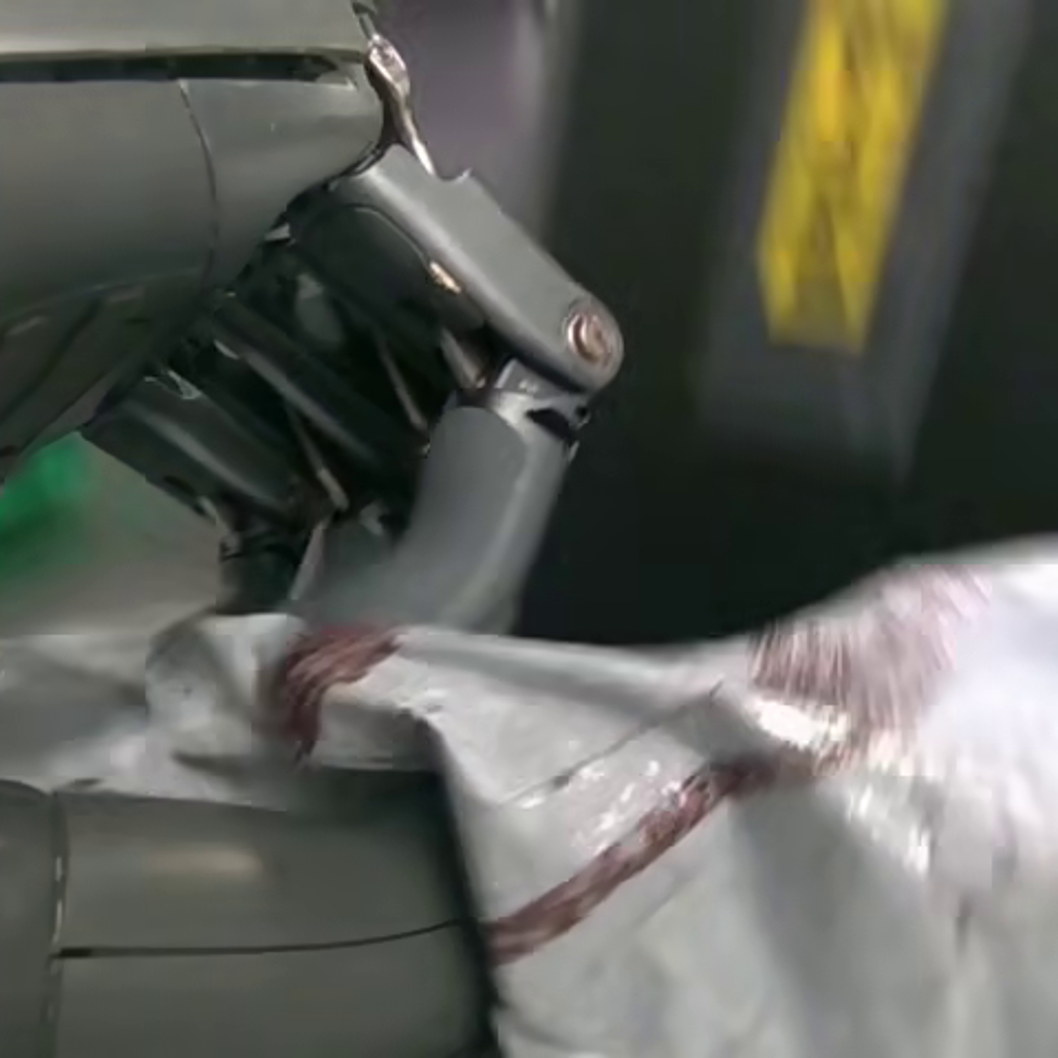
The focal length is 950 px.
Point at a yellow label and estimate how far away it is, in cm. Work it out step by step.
Pixel: (810, 208)
Edges: (780, 154), (902, 180)
Size in the image = √((902 - 780)² + (180 - 154)²) = 125 px
Real size ≈ 2.7 cm
Distance from the camera = focal length · real size / size in the image = 950 · 2.7 / 125 = 20.5 cm
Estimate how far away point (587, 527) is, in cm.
25.9
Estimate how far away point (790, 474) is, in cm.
23.1
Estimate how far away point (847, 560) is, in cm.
23.0
